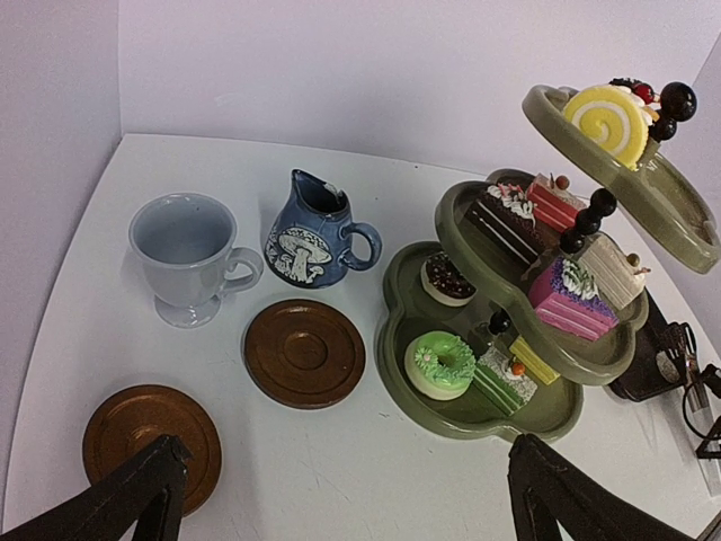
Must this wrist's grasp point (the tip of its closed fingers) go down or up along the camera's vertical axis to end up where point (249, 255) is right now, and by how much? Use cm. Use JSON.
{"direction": "up", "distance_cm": 6.0}

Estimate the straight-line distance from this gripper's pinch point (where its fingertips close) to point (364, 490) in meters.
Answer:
0.216

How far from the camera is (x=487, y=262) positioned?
28.0 cm

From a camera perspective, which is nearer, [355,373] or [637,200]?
[637,200]

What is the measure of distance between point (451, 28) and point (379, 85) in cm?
14.5

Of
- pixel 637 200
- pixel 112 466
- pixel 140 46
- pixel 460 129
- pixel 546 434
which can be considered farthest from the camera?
pixel 460 129

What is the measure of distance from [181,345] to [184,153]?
311mm

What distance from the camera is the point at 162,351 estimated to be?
30.4 centimetres

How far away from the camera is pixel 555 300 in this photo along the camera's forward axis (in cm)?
24.3

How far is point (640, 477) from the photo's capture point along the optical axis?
0.318 meters

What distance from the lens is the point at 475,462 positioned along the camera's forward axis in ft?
0.998

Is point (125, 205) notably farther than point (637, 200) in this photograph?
Yes

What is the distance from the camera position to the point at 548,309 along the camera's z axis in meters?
0.248

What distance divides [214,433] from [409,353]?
0.183 metres

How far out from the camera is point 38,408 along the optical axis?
0.229 metres

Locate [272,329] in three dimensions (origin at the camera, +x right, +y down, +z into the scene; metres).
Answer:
(-0.070, 0.059, 0.341)

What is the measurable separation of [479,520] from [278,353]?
9.12 inches

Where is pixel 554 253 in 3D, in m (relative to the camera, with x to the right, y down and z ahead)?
(0.177, -0.009, 0.299)

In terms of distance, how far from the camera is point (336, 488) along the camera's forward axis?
0.867 ft

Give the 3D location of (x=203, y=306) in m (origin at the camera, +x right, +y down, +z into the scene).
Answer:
(-0.138, 0.040, 0.344)

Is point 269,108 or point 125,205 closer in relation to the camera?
point 125,205

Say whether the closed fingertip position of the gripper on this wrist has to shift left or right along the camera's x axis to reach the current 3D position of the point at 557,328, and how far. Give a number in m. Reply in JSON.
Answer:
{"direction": "right", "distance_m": 0.152}

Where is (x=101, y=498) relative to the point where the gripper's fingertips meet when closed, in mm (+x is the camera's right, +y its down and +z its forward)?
(-50, -5, -36)

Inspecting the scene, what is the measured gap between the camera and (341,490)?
264 mm

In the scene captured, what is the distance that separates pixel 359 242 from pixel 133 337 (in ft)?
0.909

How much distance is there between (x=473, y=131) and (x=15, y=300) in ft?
2.301

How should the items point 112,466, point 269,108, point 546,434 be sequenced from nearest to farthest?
point 112,466, point 546,434, point 269,108
